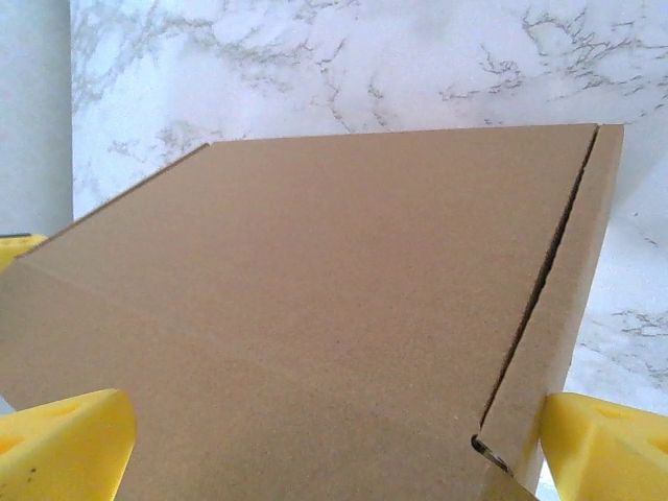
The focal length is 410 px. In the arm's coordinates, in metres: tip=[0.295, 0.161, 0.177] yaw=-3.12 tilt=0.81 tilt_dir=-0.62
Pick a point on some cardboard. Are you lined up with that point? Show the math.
Cardboard: at (316, 312)
Where the gripper would land, going straight down: (360, 402)
Error right in the picture ~ -0.032 m
Error up in the picture ~ 0.017 m
Picture right, in the arm's axes = (cos(yaw), sin(yaw)) = (cos(-3.12), sin(-3.12)) = (-1.000, -0.022)
Picture up, in the arm's axes = (-sin(yaw), cos(yaw)) = (0.022, -1.000)
Move = error right * picture right + error up * picture up = -0.032 * (-1.000, -0.022) + 0.017 * (0.022, -1.000) = (0.032, -0.016) m
Target = tip + move = (0.295, 0.161) + (0.032, -0.016) = (0.327, 0.145) m
Length of the move = sqrt(0.032**2 + (-0.016)**2) = 0.036 m
Lined up (within 0.02 m)? 0.036 >= 0.02, so no
